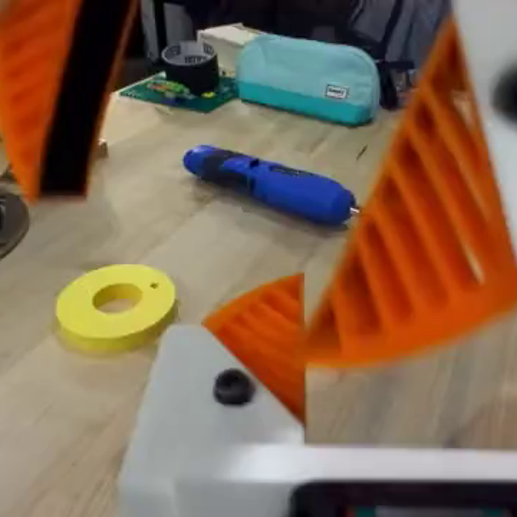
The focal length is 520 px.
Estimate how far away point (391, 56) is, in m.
1.770
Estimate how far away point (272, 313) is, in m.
0.138
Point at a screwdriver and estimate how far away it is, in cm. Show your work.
Pixel: (299, 193)
Edge pixels: (264, 202), (277, 164)
Span in pixels = sqrt((277 - 264)**2 + (202 - 164)**2) = 40 px
Real span ~ 4.2 cm
Depth = focal length * real span / span in pixels = 520 * 4.2 / 40 = 54.6 cm
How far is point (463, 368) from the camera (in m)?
0.383
